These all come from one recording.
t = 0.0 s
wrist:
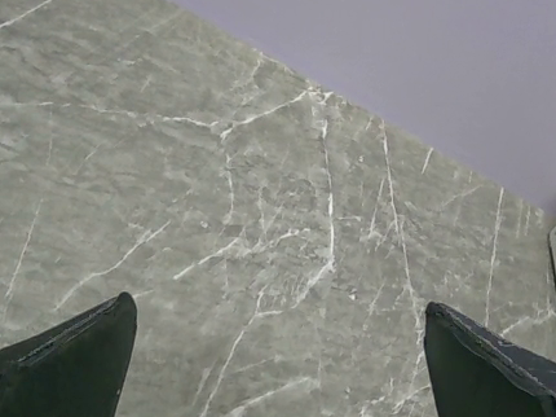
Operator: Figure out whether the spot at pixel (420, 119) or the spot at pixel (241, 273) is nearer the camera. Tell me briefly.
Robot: Pretty sure it's the spot at pixel (241, 273).
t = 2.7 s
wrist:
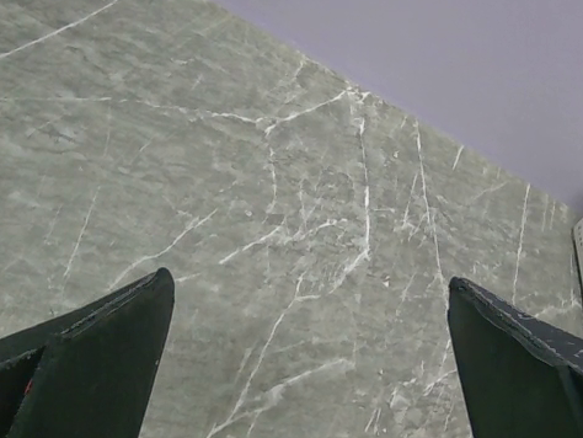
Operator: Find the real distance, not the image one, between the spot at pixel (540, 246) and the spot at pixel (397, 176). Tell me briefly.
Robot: 27.7 centimeters
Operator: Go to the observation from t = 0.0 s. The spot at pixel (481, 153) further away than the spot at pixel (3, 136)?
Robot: Yes.
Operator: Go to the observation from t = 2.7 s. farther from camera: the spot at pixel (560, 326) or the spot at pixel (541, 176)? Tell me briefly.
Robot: It would be the spot at pixel (541, 176).
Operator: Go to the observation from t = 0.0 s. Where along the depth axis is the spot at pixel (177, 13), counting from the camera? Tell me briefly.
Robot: 61.7 centimeters, roughly.
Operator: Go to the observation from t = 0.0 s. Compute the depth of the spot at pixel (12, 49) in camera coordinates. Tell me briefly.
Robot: 48.6 centimeters or so.
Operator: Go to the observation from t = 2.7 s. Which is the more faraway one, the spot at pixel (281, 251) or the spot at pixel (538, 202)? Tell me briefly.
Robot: The spot at pixel (538, 202) is further away.
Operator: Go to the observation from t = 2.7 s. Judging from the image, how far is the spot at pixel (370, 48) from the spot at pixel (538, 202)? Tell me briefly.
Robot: ~38.6 centimeters
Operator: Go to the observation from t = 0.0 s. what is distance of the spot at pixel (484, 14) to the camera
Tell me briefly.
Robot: The camera is 58.4 centimeters from the spot at pixel (484, 14).
